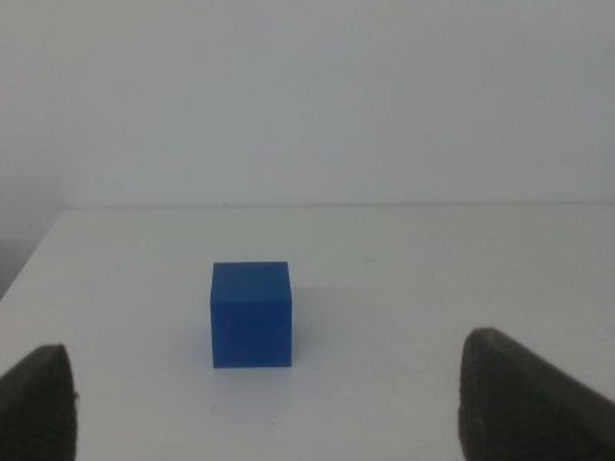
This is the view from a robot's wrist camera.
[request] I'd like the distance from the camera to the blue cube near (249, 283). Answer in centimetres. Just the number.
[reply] 41.8
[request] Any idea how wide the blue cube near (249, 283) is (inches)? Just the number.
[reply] 2.0
